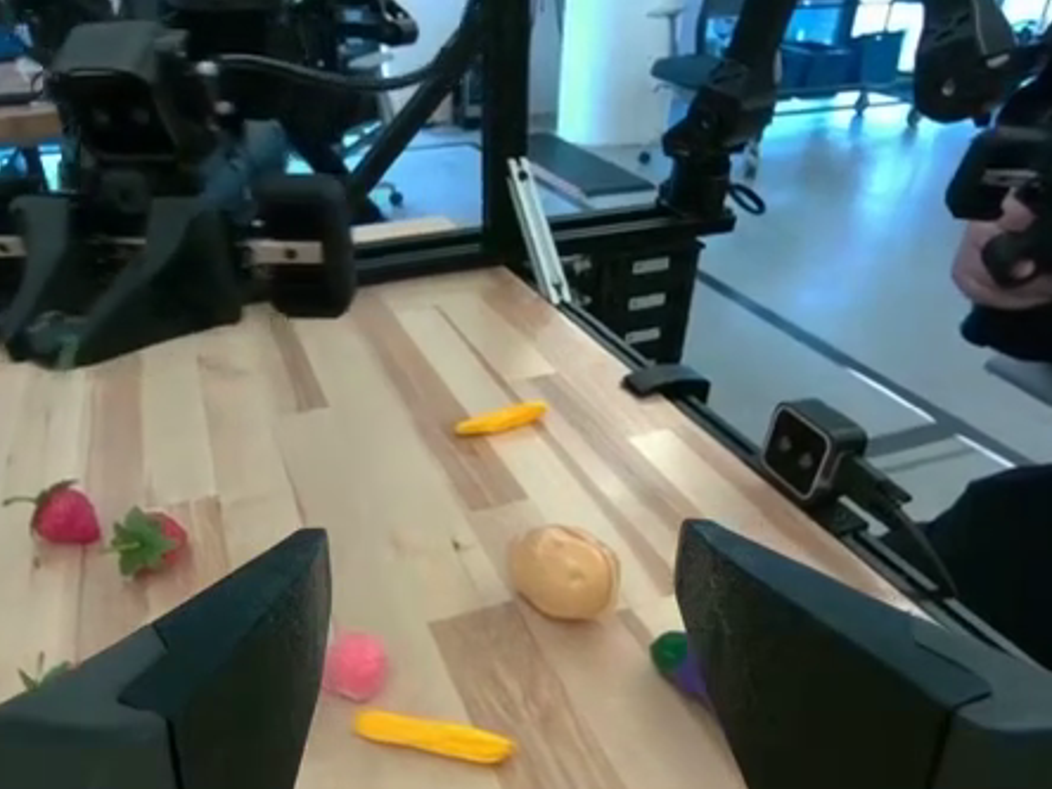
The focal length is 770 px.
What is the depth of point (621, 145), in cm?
502.8
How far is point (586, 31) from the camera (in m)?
4.695
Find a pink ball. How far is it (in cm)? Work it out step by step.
Pixel: (356, 669)
Endpoints: (349, 697), (364, 637)
Apparent size = √((364 − 349)² + (697 − 637)²) = 62 px
Physical size ≈ 2.6 cm
Depth = focal length × physical size ÷ apparent size = 770 × 2.6 ÷ 62 = 32.3 cm
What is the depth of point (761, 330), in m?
2.659
